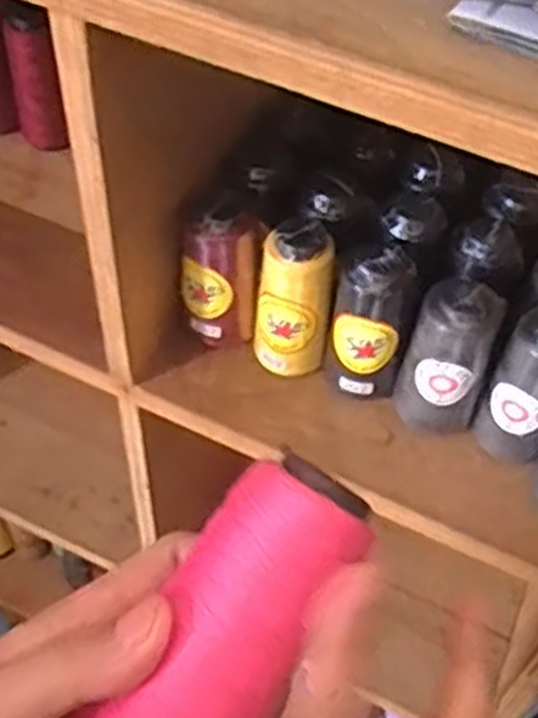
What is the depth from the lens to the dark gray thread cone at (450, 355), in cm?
53.2
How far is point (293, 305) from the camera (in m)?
0.53
